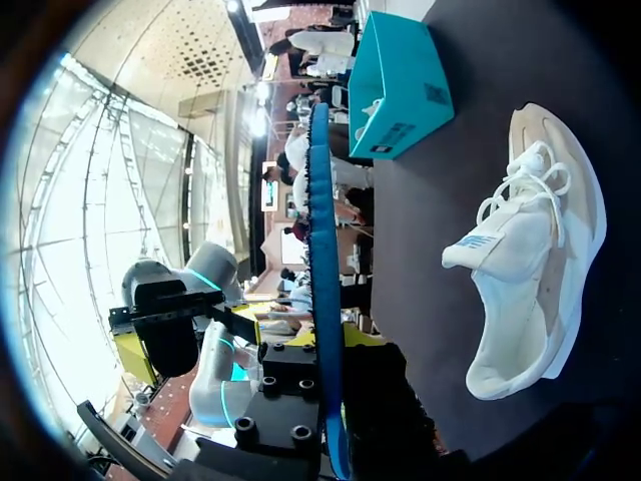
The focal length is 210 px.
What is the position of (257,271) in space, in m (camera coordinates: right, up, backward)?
(-2.733, -0.869, -7.101)

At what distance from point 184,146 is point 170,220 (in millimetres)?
2142

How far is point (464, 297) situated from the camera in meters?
0.308

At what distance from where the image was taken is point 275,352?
0.069m

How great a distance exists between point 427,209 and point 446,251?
356 millimetres

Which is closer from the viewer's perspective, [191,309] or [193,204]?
[191,309]

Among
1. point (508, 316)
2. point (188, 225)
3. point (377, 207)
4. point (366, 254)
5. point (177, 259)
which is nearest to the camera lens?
point (508, 316)

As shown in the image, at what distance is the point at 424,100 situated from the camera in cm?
27.5

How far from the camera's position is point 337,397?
6.2 cm

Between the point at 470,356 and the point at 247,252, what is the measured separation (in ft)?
24.120

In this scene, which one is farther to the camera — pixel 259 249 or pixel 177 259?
pixel 259 249

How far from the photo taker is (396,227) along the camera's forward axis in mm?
640

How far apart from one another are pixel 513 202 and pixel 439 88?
12.11 inches

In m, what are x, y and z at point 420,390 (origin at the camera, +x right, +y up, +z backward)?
(0.216, -0.366, -0.413)

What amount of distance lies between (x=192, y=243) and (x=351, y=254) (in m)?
4.770

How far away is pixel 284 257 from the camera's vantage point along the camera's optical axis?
6.711 m

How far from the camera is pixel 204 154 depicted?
4.872 meters

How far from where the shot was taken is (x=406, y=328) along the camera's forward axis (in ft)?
1.797

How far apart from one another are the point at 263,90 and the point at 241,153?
6.910 feet

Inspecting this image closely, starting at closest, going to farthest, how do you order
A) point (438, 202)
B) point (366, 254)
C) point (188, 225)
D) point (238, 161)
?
point (438, 202) < point (366, 254) < point (188, 225) < point (238, 161)

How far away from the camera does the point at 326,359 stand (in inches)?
2.50

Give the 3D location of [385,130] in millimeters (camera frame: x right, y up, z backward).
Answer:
(109, 253, -403)

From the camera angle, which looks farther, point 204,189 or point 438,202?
point 204,189
